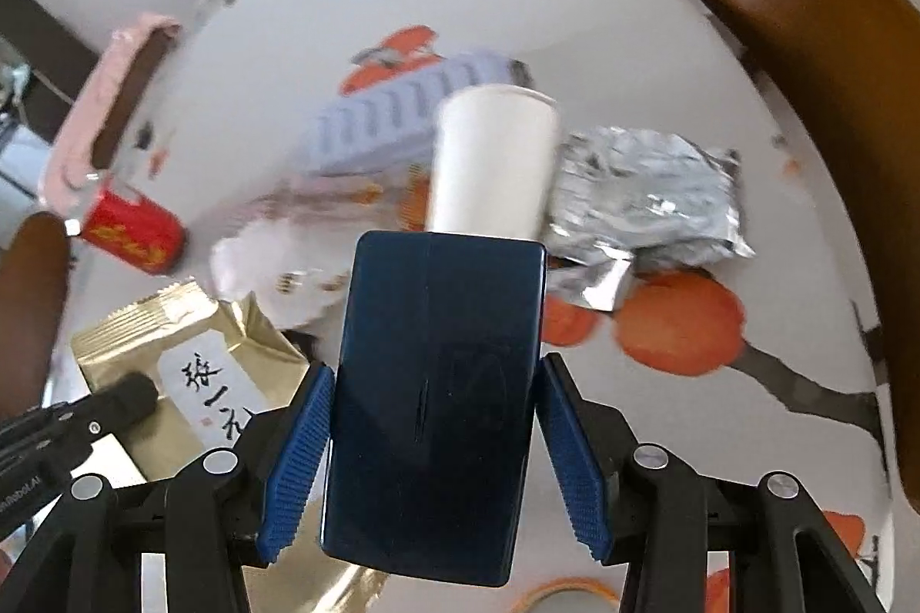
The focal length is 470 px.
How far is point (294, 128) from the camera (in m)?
0.416
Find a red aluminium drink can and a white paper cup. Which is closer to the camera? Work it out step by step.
Red aluminium drink can: at (126, 225), depth ~ 33.9 cm
White paper cup: at (498, 134), depth ~ 23.5 cm
Comparison: 23.5 < 33.9
Closer to the camera: white paper cup
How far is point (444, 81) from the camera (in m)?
0.325
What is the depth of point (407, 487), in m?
0.105
